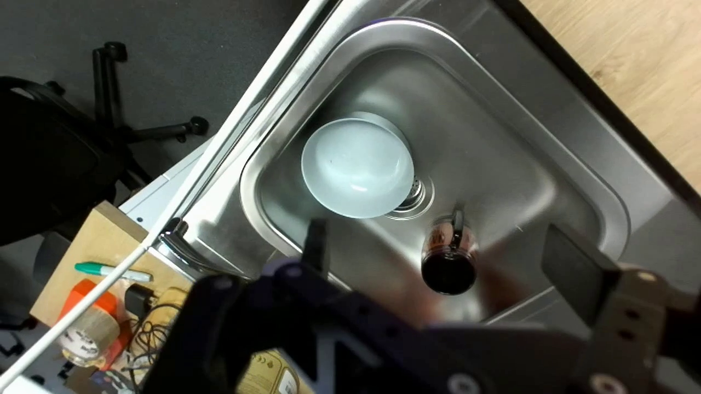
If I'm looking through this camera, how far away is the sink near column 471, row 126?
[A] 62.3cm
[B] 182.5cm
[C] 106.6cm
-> A
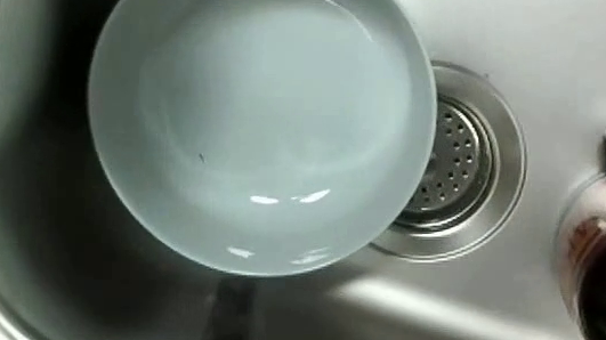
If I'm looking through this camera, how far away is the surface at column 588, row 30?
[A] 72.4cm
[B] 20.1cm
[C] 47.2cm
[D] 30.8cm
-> C
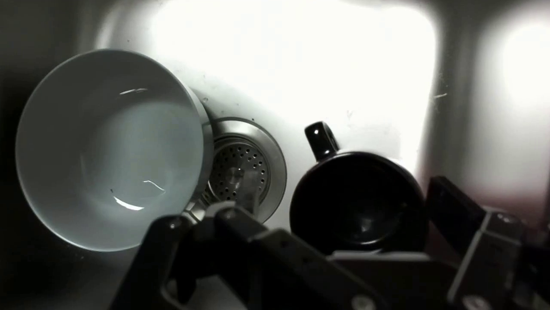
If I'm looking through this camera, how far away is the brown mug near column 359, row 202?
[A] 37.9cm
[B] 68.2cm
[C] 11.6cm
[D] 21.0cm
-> D
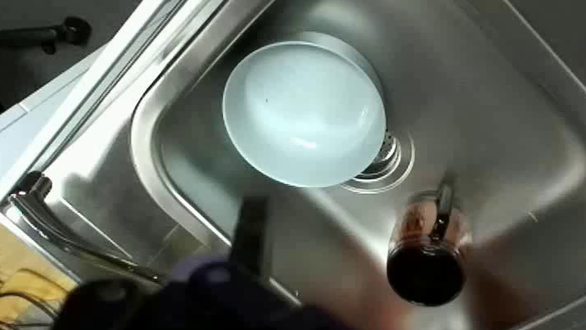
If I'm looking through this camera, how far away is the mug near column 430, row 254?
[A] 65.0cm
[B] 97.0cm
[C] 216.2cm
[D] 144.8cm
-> A
